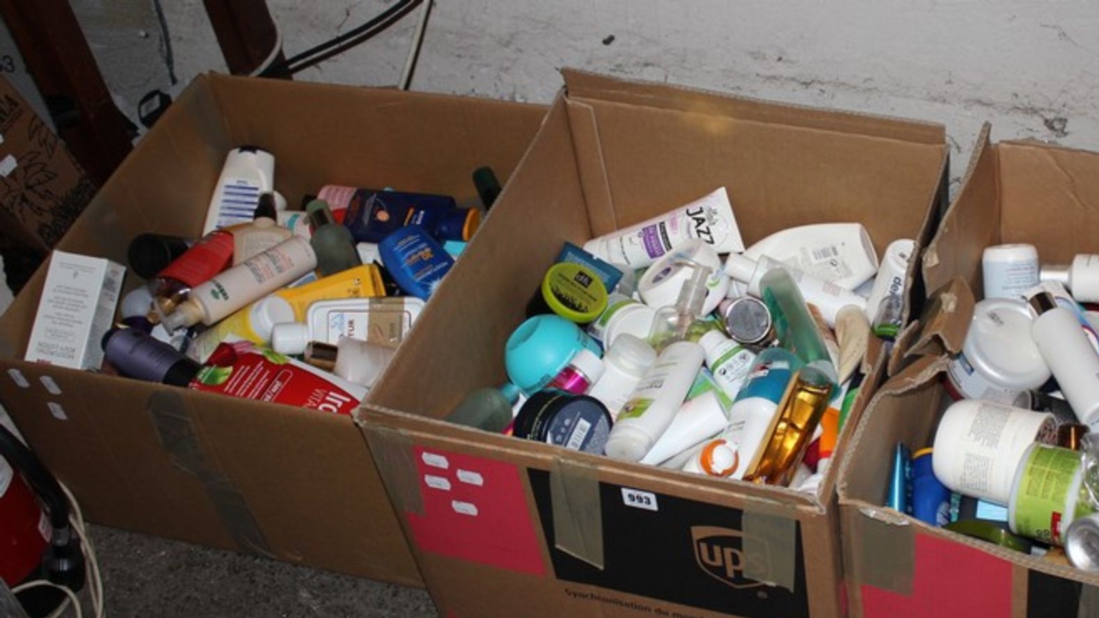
**Give the depth of the sunscreen bottle seen at (243, 284) relative to the camera. Use m.**
Somewhere near 2.27 m.

**What depth does the camera see the turquoise round container at in m?**
It's about 2.08 m away.

**What's the z-distance of the cardboard box seen at (603, 511) from the camera in m?**
The depth is 1.88 m.

